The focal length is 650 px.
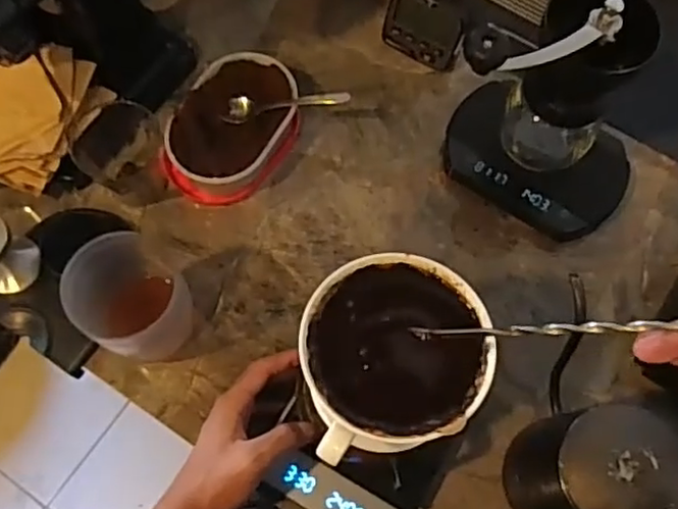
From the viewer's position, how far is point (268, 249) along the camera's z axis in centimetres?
63.1

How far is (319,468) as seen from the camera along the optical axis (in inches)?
21.01

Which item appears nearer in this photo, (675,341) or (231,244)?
(675,341)

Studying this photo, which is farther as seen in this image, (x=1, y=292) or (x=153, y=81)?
(x=153, y=81)

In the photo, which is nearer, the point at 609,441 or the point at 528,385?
the point at 609,441

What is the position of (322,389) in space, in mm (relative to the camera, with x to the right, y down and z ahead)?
(-10, 79, 375)

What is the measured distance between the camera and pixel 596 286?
2.033ft

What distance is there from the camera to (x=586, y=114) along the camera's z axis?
1.868ft

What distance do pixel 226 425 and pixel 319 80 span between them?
38.3 centimetres

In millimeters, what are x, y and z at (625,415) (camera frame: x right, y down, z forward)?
(196, 111, 444)

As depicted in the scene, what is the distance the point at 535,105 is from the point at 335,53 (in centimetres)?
23.9

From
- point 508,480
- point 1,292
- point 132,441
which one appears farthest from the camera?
point 132,441

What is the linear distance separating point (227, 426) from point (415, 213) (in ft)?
0.924

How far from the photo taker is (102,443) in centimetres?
144.3

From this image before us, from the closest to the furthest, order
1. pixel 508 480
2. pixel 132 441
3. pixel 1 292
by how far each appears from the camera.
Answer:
pixel 508 480, pixel 1 292, pixel 132 441

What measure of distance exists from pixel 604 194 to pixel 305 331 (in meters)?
0.385

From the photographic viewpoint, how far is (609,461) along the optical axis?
16.94 inches

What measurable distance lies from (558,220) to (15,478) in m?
1.301

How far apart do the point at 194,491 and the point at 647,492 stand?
1.012 ft

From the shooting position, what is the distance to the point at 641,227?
2.130ft

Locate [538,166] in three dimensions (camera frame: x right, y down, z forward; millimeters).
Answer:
(191, -83, 633)

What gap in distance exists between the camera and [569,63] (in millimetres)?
527

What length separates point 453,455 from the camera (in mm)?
557
